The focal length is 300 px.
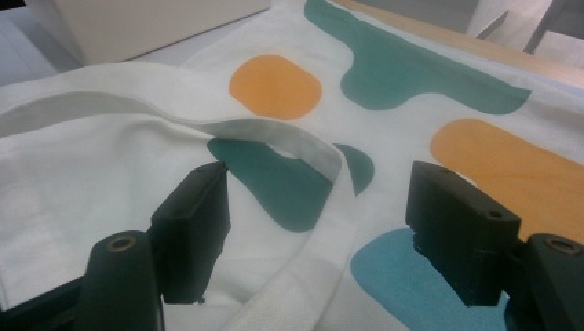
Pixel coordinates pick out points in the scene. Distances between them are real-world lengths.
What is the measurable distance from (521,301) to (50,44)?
1.699ft

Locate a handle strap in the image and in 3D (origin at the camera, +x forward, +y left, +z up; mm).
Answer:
(296, 141), at (223, -4, 18)

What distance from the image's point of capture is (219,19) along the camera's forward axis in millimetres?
411

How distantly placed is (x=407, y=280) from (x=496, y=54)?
15.20 inches

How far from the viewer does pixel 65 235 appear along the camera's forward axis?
187 mm

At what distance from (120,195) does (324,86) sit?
190mm

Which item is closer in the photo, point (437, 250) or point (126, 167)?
point (437, 250)

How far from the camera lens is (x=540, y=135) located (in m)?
0.253

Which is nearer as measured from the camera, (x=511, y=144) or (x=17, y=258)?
(x=17, y=258)

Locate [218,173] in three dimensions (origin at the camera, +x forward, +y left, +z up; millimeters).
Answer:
(92, 22, -2)

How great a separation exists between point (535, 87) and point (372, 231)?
25.2 centimetres

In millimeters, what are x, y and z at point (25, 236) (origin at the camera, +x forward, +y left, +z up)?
(186, 166, -45)

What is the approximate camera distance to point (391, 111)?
25.2 cm

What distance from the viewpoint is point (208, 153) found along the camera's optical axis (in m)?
0.233

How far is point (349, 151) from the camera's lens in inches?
9.01

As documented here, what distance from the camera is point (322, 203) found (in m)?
0.198

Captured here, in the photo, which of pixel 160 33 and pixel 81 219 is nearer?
pixel 81 219

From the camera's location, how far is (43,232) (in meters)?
0.188
